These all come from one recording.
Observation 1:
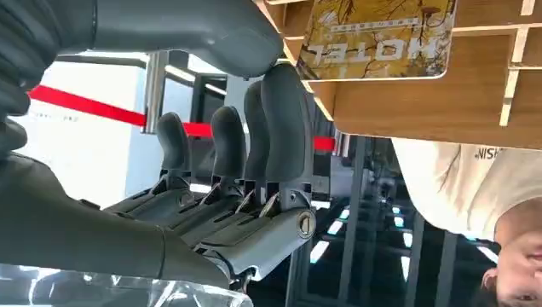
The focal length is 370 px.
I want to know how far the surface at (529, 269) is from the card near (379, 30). Approximately 64.2 cm.
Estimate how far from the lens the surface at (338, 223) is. Approximately 358.3 cm.
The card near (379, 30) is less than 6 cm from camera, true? No.
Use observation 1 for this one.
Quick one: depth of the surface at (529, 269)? Approximately 58.9 cm.
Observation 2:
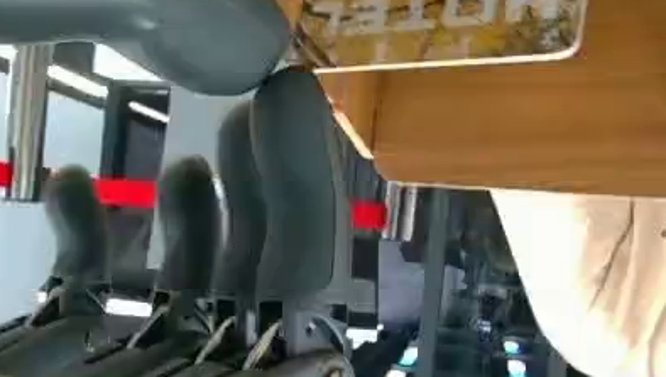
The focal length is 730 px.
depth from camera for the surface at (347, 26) Approximately 14.2 cm.
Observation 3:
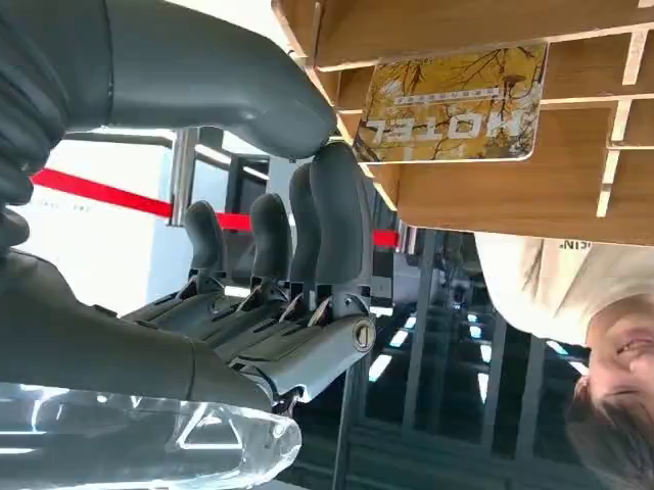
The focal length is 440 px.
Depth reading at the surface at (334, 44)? Approximately 15.7 cm.
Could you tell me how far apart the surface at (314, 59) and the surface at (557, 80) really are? Approximately 8.2 cm.
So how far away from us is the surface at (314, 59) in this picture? Approximately 16.1 cm.
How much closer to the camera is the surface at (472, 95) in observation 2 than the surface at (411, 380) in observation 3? 323.8 cm.
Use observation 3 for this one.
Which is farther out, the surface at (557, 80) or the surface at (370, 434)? The surface at (370, 434).
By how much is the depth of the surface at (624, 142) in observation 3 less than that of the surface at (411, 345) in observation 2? 343.0 cm.
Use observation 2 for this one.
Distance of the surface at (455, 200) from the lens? Approximately 372.2 cm.
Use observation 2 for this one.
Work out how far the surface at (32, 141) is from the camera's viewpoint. Approximately 139.5 cm.
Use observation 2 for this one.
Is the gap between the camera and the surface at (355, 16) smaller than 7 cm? No.
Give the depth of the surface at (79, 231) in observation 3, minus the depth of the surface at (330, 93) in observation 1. 293.5 cm.
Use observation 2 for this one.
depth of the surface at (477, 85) Approximately 23.5 cm.
